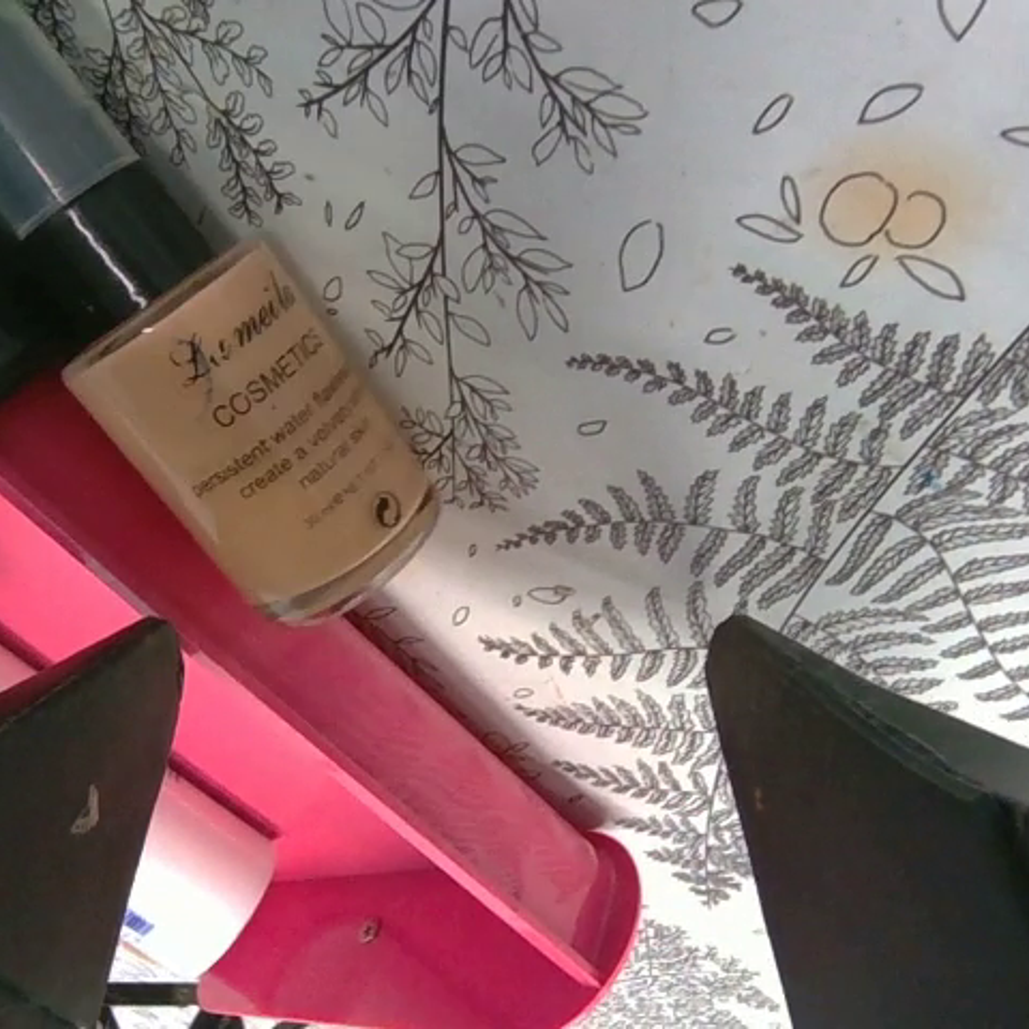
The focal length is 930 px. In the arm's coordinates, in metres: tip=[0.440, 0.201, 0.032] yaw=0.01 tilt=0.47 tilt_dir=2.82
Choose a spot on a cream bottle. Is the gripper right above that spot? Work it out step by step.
Cream bottle: pixel (217, 380)
Spot straight below the gripper: (509, 539)
Offset right in the picture ≈ -0.034 m
Offset up in the picture ≈ 0.042 m
Picture right, in the arm's axes = (cos(yaw), sin(yaw)) = (cos(0.01), sin(0.01)) = (1.000, 0.010)
Picture up, in the arm's axes = (-sin(yaw), cos(yaw)) = (-0.010, 1.000)
Move = offset right × picture right + offset up × picture up = -0.034 × (1.000, 0.010) + 0.042 × (-0.010, 1.000) = (-0.034, 0.042) m
Target = tip + move = (0.440, 0.201) + (-0.034, 0.042) = (0.406, 0.243) m
Length of the move = √((-0.034)² + 0.042²) = 0.054 m
Lined up (within 0.02 m)? 0.054 ≥ 0.02, so no
